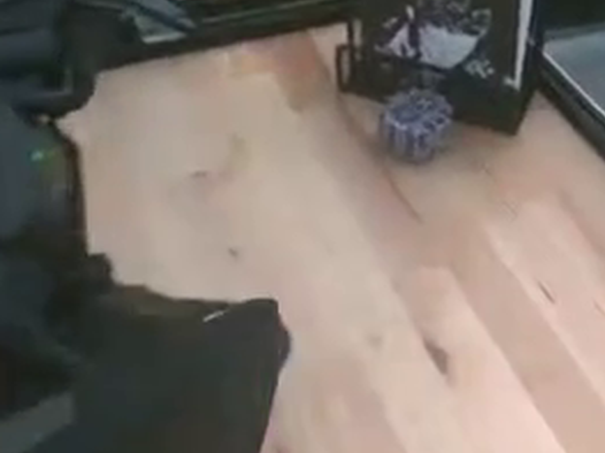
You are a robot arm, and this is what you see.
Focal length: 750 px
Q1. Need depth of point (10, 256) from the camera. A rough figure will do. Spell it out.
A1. Fifteen inches.

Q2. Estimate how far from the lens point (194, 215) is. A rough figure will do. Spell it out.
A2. Twenty-four inches.

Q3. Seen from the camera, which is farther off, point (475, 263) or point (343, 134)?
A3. Point (343, 134).

